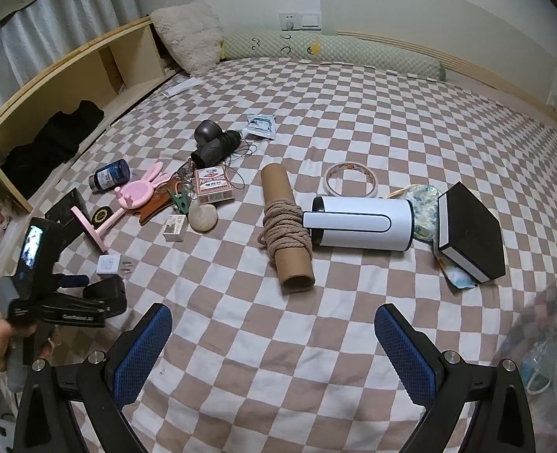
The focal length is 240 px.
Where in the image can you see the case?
(106, 294)

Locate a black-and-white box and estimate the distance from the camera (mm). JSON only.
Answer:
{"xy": [471, 231], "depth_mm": 234}

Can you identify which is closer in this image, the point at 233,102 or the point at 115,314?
the point at 115,314

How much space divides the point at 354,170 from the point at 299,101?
290 mm

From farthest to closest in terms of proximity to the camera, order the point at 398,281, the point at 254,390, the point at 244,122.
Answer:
the point at 244,122, the point at 398,281, the point at 254,390

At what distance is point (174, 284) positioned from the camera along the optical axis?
305mm

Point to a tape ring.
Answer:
[350,180]

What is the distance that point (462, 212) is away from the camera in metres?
0.242

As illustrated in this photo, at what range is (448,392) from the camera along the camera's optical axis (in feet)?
0.154

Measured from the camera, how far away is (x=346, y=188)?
1.210 feet

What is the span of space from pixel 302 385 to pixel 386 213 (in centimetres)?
21.4

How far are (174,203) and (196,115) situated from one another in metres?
0.314

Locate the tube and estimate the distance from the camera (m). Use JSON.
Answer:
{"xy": [286, 227], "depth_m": 0.278}

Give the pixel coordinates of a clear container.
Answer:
(546, 335)

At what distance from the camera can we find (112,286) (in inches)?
11.01

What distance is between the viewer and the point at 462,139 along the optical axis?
0.431 meters

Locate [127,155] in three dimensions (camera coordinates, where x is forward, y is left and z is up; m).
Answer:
(0.482, 0.362, 0.174)

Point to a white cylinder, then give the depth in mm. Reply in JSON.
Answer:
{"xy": [362, 223], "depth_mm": 268}

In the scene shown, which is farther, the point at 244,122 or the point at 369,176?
the point at 244,122

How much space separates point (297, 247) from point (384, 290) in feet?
0.393

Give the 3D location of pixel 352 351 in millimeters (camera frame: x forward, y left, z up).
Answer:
(227, -81, -133)

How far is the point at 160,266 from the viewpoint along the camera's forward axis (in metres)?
0.324

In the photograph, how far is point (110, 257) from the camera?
0.311 m
